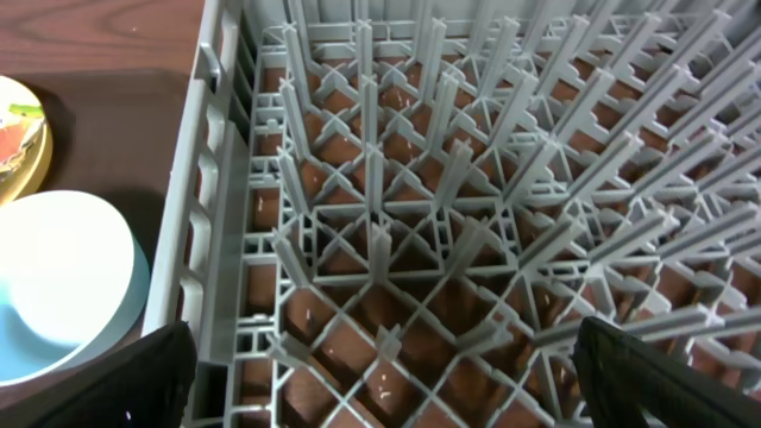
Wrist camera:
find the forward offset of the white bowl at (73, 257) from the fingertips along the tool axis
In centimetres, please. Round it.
16 centimetres
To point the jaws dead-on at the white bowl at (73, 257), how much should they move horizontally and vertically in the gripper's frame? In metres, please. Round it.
Left by 0.22 metres, down by 0.07 metres
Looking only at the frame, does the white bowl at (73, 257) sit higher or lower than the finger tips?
Higher
